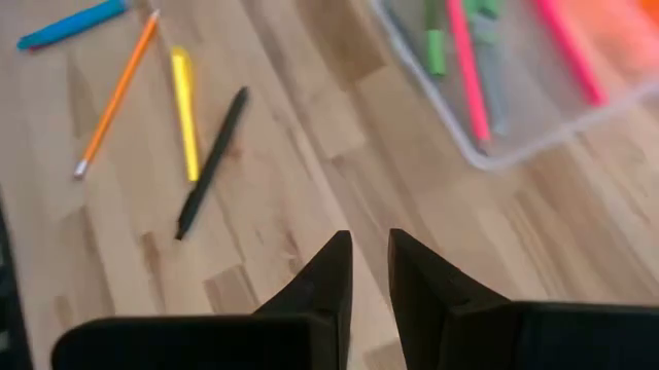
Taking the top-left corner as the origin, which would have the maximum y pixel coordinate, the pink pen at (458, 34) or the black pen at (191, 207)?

the black pen

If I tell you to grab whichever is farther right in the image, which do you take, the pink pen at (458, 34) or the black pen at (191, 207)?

the pink pen

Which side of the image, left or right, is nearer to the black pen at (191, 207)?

left

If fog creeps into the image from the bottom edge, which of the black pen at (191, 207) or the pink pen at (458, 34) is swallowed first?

the black pen

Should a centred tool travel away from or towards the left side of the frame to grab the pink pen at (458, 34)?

away from

